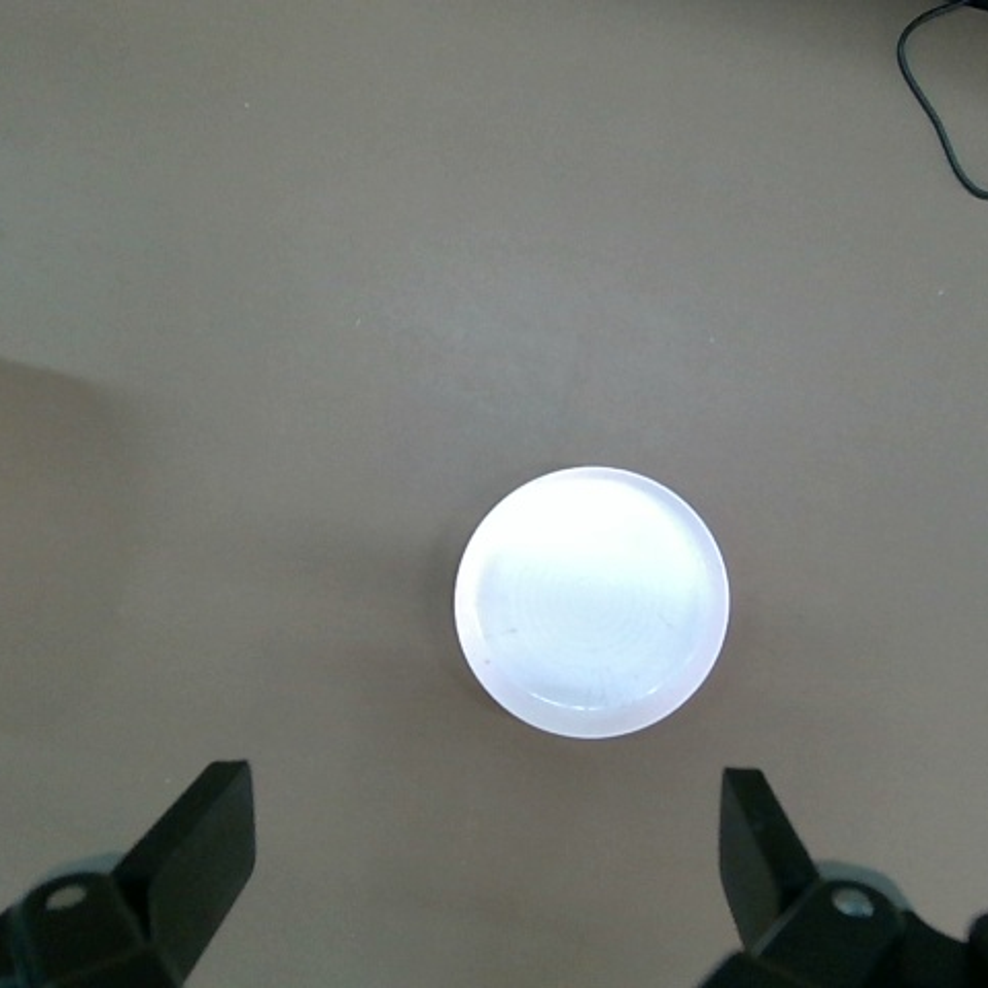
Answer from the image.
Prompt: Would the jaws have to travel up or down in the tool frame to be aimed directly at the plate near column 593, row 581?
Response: Down

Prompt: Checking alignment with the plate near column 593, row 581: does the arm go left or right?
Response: Right

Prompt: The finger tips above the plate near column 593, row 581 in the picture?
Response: No

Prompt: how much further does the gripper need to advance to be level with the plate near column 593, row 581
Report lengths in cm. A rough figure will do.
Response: 38cm

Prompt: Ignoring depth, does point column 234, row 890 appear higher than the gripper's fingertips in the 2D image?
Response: No

